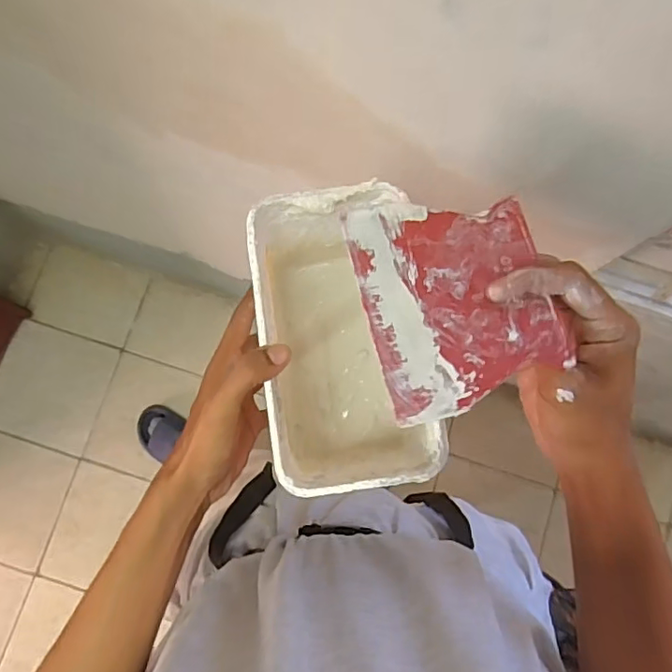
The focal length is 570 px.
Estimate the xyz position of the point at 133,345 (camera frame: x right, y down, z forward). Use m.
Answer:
(-0.552, 0.027, 1.560)

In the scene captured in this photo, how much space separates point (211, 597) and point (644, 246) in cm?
68.0

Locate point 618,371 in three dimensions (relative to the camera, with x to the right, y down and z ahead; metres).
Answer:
(0.156, 0.019, 0.317)

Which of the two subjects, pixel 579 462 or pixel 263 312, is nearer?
pixel 579 462

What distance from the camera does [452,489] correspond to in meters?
1.422

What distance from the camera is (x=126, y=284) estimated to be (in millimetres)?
1572

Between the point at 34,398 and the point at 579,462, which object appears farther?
the point at 34,398

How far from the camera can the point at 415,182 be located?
1.996 ft

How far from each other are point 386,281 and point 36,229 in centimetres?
148.4

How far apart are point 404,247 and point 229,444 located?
17.1 centimetres

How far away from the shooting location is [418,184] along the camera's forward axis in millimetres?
610

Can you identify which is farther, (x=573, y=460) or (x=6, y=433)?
(x=6, y=433)

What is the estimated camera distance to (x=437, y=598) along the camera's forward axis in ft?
1.152

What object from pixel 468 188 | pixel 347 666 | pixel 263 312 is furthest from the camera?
pixel 468 188

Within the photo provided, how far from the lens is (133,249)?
61.33 inches

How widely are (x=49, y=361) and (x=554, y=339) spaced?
152.9 cm

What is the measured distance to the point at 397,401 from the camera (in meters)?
0.302

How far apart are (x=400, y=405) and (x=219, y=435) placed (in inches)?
5.26

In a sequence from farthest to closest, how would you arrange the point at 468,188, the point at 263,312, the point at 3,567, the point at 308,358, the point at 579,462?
the point at 3,567 → the point at 468,188 → the point at 308,358 → the point at 263,312 → the point at 579,462

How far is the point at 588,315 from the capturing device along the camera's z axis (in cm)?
31.9

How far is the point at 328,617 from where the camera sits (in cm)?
33.2

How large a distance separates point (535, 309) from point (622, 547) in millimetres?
154

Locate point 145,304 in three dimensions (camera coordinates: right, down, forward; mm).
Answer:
(-522, -86, 1570)
